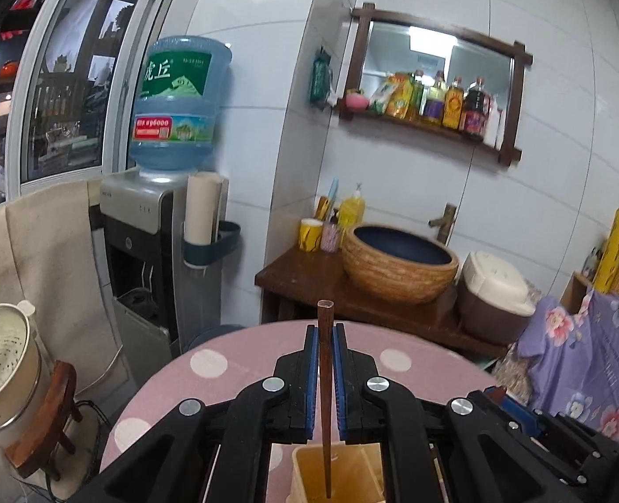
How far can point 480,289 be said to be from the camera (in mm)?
586

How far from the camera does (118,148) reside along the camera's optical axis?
2.287 ft

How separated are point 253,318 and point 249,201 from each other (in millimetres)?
416

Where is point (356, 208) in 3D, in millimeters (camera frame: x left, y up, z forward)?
(-182, 167, 1034)

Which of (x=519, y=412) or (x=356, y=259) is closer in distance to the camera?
(x=519, y=412)

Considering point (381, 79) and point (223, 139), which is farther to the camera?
point (381, 79)

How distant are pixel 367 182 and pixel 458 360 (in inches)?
29.90

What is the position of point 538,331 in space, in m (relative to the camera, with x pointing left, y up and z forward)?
(-0.658, -0.226, 0.544)

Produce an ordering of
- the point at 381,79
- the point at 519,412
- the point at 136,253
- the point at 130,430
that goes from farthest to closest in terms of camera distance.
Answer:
the point at 381,79 → the point at 136,253 → the point at 130,430 → the point at 519,412

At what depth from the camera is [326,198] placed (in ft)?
3.490

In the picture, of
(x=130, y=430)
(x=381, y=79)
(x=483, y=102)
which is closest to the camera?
(x=130, y=430)

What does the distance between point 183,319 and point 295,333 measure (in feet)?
1.370

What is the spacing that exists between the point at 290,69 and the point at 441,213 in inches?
30.34

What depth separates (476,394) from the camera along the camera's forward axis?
0.140 meters

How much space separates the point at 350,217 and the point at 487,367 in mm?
735

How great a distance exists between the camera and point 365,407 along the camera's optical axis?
68 mm

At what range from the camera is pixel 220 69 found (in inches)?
23.38

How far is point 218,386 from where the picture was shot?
39.5cm

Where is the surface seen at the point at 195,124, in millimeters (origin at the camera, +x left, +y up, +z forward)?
(302, 333, 606)

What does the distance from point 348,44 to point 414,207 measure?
0.756 meters

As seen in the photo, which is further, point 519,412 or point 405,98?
point 405,98

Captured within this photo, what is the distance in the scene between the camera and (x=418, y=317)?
68.9 centimetres

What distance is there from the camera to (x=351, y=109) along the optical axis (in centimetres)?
90.4
